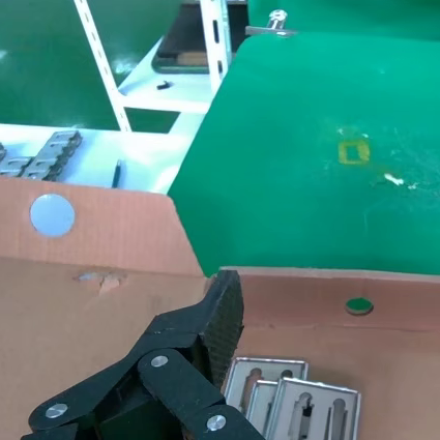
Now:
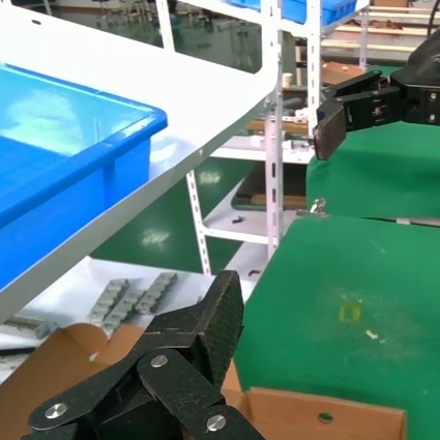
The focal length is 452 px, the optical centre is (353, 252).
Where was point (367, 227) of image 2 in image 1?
[352, 43]
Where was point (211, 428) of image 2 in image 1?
on the gripper
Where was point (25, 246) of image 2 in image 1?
out of view
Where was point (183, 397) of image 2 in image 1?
on the gripper
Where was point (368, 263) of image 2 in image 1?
[365, 86]
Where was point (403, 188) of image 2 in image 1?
[376, 19]
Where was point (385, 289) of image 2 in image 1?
[398, 118]
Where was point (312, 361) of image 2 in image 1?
[311, 223]
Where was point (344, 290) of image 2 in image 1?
[339, 122]
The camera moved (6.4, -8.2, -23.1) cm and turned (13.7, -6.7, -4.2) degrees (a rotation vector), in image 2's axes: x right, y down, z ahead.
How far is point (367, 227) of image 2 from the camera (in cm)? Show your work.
In image 1: (352, 43)
Lens distortion: small
Without the rotation = (352, 43) rotated by (-13.7, 6.7, 4.2) degrees = (414, 164)
Shift in y = 164 - 227 = -63 px
Pixels from centre = 164 - 252 = -88 px
Depth = (focal length · move down - pixels from centre · move ahead) / shift = (452 · (-8.2) - (-88) · (-23.1)) / (-63) = (-3706.4 - 2032.8) / (-63) = -5739.2 / (-63) = 91.1 cm
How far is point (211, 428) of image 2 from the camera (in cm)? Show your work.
In image 1: it moves with the camera, so can't triangulate
Depth by eye ≈ 8.7 cm
